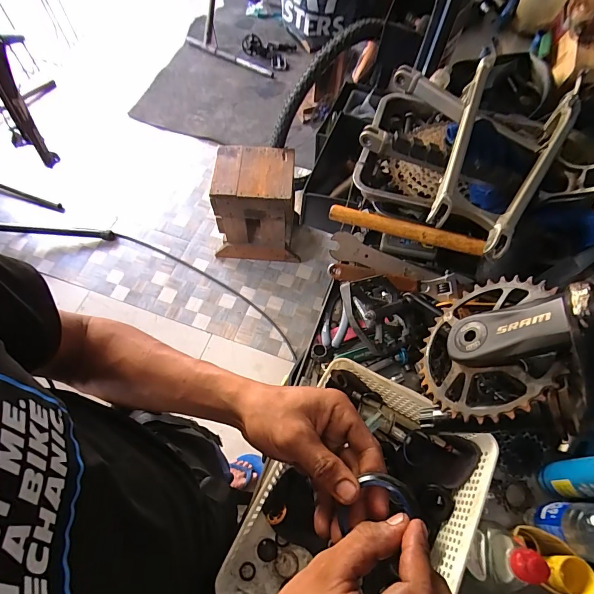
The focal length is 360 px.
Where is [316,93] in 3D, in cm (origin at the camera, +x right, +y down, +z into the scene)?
(9.6, -102.5, 200.2)

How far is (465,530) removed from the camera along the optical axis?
0.415 metres

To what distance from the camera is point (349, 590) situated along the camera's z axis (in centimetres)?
20.1

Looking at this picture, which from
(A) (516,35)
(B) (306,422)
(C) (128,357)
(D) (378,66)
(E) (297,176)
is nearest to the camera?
(B) (306,422)

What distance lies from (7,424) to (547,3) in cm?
133.0

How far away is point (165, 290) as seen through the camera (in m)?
1.595

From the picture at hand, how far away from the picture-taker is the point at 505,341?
0.289 m

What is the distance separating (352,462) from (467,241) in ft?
1.493

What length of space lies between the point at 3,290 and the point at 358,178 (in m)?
0.547

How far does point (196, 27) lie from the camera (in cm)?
224.8

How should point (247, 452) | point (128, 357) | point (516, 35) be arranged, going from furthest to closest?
point (247, 452) → point (516, 35) → point (128, 357)

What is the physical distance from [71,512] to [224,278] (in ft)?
4.729

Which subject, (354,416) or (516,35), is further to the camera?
(516,35)

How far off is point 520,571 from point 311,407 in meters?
0.292

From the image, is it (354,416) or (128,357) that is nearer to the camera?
(354,416)

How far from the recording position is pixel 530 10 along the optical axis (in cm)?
99.7

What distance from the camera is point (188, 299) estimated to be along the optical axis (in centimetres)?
158.4

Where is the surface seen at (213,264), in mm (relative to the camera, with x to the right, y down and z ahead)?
(-387, -137, 1667)

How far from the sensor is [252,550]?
438 mm

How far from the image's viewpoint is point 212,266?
166.4 cm

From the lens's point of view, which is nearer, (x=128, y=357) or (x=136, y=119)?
(x=128, y=357)

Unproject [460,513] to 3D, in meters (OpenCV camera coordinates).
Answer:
(0.210, 0.282, 0.438)

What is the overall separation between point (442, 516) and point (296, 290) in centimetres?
122.6
